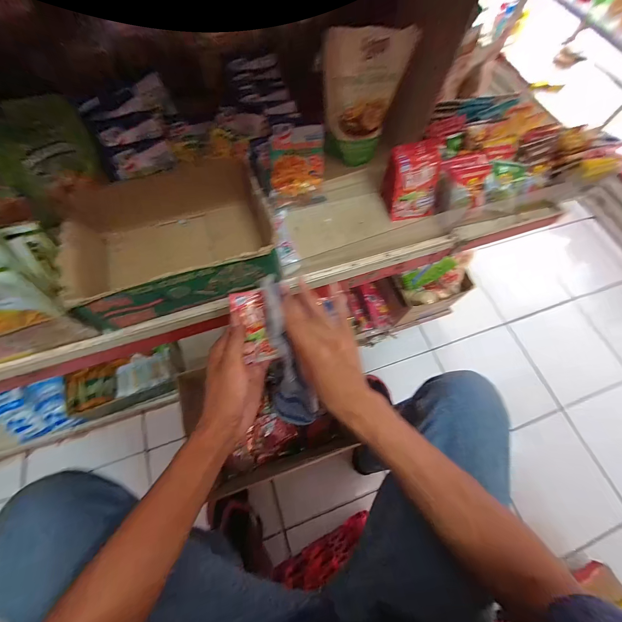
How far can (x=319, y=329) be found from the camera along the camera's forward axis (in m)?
0.33

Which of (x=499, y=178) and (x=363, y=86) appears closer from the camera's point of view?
(x=363, y=86)

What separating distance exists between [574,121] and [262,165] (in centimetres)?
179.7

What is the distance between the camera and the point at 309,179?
47.6cm

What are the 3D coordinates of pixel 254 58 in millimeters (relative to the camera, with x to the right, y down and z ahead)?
(-105, -465, 517)

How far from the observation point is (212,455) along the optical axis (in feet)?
0.96

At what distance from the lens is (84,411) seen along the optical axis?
0.65m

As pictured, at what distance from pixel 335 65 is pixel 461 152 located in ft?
0.85

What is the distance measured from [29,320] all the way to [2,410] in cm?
58.3

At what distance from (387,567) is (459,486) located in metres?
0.18

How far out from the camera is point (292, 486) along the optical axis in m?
0.76

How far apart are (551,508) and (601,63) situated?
1.76 metres

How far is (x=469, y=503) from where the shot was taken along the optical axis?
0.29 meters

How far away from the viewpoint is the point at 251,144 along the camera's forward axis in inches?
19.23

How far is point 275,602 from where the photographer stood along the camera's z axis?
358mm

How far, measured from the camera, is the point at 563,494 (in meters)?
0.88

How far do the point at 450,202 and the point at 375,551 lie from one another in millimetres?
540

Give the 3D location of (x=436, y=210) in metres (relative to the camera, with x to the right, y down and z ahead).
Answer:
(0.219, -0.175, 0.491)

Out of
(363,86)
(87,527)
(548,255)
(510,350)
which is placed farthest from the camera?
(548,255)

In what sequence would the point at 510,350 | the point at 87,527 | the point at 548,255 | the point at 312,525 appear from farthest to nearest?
the point at 548,255, the point at 510,350, the point at 312,525, the point at 87,527

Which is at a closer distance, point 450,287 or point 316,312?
point 316,312

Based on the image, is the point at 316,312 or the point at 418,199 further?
the point at 418,199

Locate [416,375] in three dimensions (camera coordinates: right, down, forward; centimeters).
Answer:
(36.3, 22.3, 96.4)
